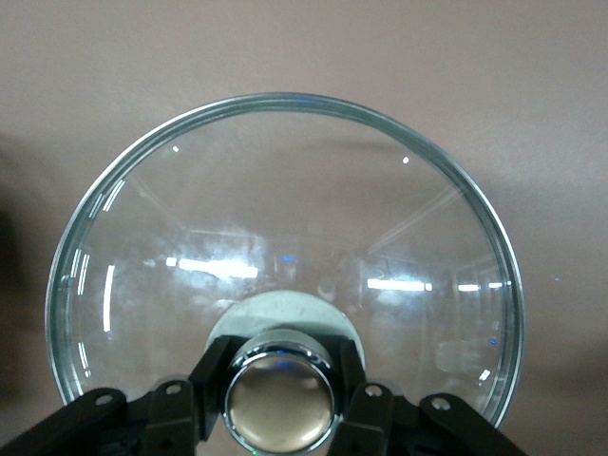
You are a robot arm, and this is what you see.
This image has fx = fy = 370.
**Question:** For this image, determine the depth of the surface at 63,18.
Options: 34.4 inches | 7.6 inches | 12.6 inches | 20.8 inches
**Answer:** 12.6 inches

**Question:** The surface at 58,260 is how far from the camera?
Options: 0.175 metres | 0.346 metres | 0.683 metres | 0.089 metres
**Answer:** 0.175 metres

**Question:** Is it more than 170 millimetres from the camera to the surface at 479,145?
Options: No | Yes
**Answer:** Yes

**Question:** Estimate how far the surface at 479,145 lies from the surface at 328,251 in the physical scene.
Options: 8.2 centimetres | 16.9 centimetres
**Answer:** 16.9 centimetres

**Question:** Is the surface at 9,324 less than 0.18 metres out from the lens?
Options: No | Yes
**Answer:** No

